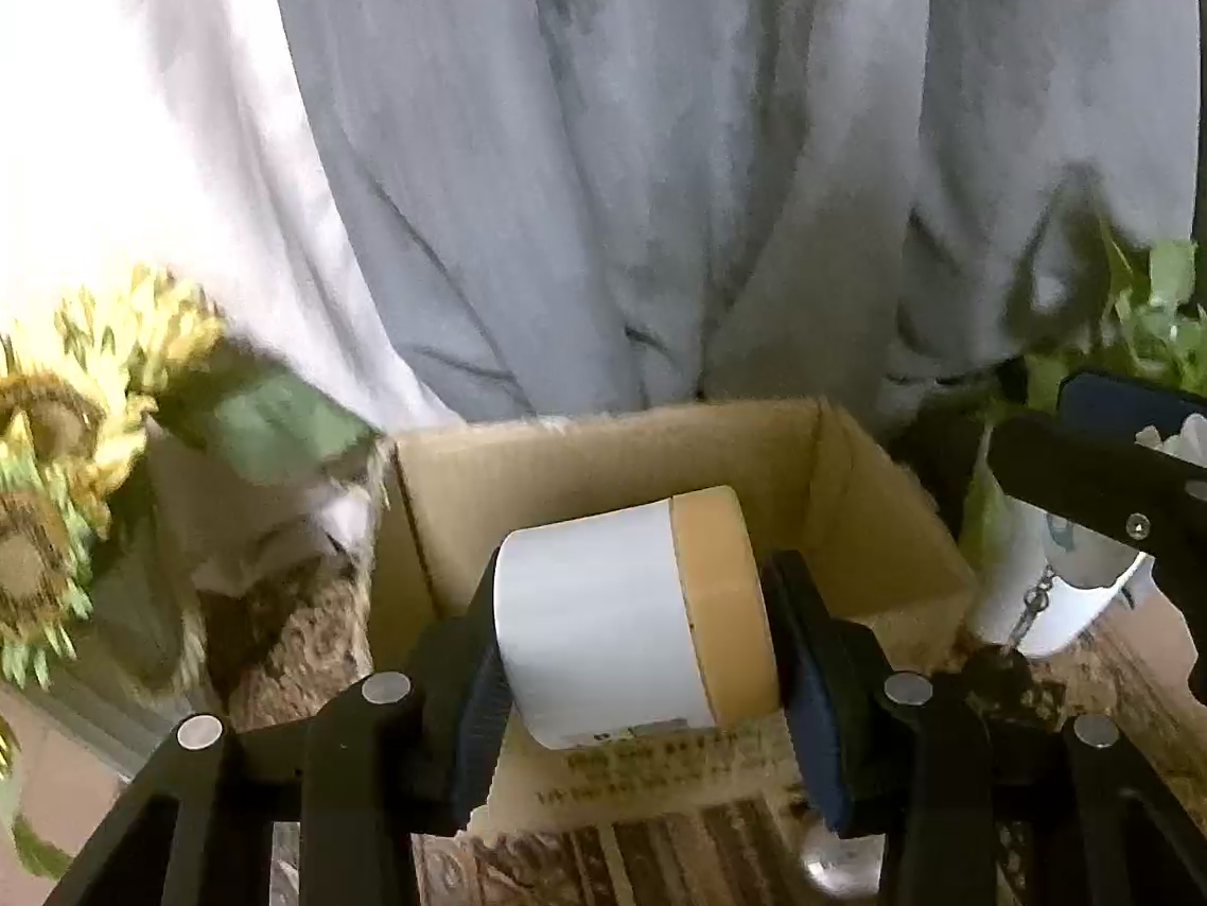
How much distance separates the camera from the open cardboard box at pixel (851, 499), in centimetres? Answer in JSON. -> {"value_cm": 32.4}
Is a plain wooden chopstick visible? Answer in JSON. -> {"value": false}
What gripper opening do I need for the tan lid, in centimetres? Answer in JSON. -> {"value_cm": 1.0}
